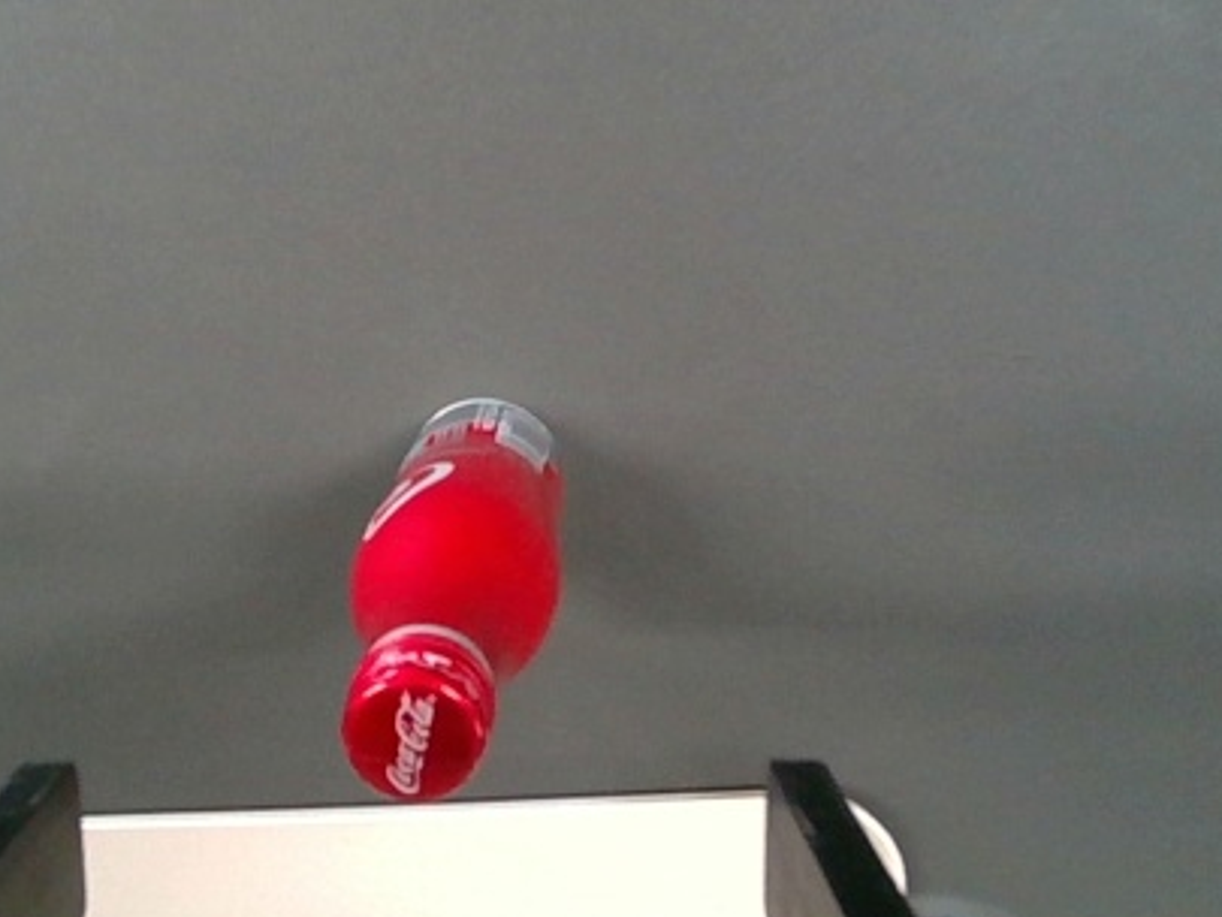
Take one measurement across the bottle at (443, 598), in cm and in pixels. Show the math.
Physical span: about 4.7 cm
Endpoints: (350, 592), (552, 605)
Span in pixels = sqrt((552 - 350)^2 + (605 - 592)^2) = 202 px
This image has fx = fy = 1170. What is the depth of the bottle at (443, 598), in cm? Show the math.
Depth = focal length * physical span / span in pixels = 1170 * 4.7 / 202 = 27.2 cm
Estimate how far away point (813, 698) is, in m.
0.400
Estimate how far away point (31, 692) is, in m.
0.410
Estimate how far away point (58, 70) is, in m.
0.370
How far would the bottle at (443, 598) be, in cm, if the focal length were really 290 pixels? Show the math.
Depth = focal length * physical span / span in pixels = 290 * 4.7 / 202 = 6.7 cm
